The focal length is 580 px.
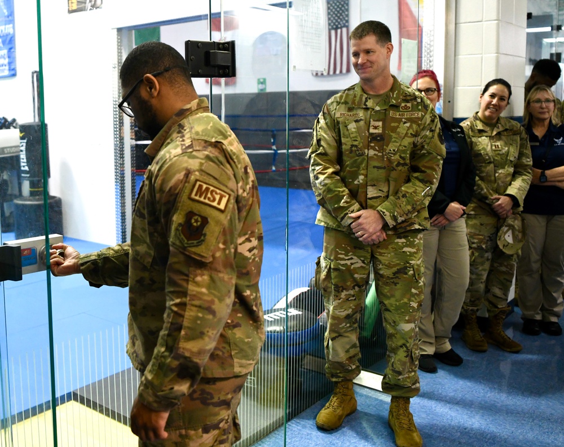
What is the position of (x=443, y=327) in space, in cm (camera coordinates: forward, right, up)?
(351, 98, -64)

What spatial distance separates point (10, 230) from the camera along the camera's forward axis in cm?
139

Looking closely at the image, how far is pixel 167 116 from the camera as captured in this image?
4.34 ft

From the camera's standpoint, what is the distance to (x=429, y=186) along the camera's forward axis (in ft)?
8.39

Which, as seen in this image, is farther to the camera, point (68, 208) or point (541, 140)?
point (541, 140)

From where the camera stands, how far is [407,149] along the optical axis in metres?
2.56

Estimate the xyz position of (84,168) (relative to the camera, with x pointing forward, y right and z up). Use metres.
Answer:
(1.62, -0.55, 0.16)

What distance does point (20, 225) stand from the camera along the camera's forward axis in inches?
54.7

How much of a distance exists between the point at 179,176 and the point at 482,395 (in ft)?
8.25

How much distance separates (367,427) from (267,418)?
636 millimetres

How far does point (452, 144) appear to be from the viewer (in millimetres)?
3211

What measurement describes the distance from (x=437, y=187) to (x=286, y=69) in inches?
55.6

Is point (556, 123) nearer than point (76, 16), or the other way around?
point (76, 16)

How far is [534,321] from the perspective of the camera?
4.07 metres

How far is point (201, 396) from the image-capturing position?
1.29 m

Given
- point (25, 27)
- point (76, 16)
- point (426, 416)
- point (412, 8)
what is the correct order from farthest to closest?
point (412, 8) → point (426, 416) → point (76, 16) → point (25, 27)

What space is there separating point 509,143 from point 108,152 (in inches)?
112

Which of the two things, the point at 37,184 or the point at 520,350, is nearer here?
the point at 37,184

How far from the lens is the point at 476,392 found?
312cm

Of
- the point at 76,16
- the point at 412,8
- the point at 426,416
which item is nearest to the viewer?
the point at 76,16

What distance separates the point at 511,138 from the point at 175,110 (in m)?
2.97

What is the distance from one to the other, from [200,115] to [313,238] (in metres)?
1.82

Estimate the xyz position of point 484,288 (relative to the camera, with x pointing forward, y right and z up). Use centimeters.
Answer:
(395, 139, -45)
